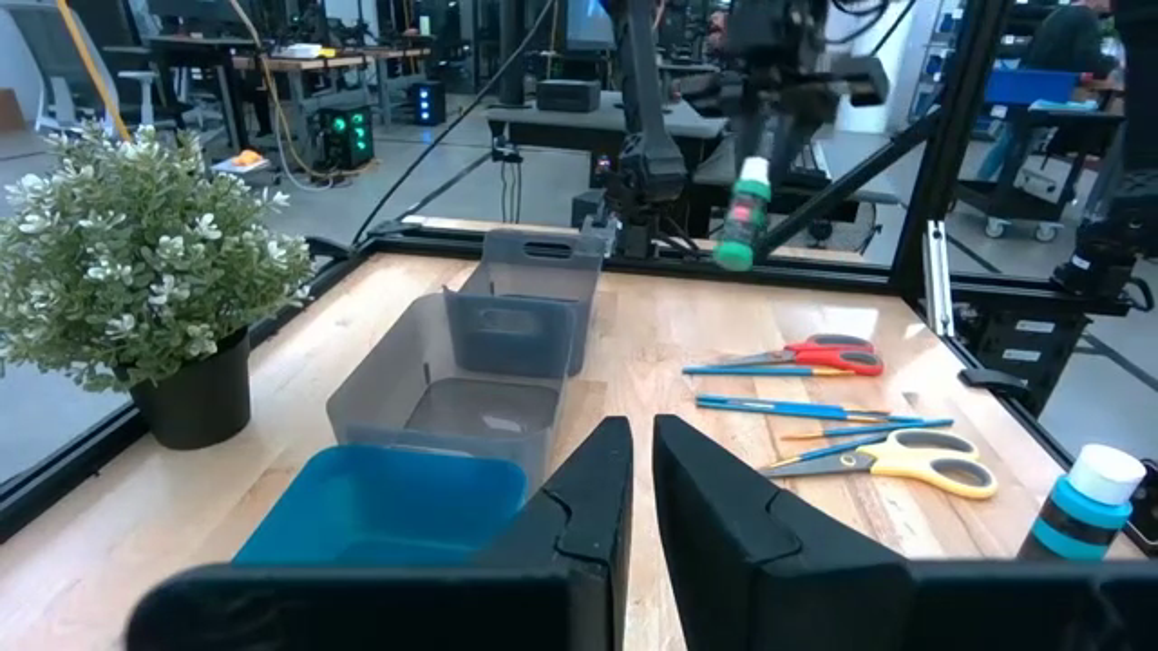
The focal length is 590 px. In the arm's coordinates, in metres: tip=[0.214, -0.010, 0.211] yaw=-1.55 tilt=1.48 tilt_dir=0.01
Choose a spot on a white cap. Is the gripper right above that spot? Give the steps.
White cap: pixel (1108, 472)
Spot straight below the gripper: below the image
Error right in the image ≈ 0.279 m
Error up in the image ≈ 0.157 m
Image right, in the arm's axes = (cos(yaw), sin(yaw)) = (cos(-1.55), sin(-1.55)) = (0.021, -1.000)
Image up, in the arm's axes = (-sin(yaw), cos(yaw)) = (1.000, 0.021)
Move = error right × image right + error up × image up = 0.279 × (0.021, -1.000) + 0.157 × (1.000, 0.021) = (0.163, -0.276) m
Goal = tip + move = (0.214, -0.010) + (0.163, -0.276) = (0.377, -0.286) m
Length of the move = √(0.163² + (-0.276)²) = 0.321 m
Lined up (within 0.02 m)? 0.321 ≥ 0.02, so no
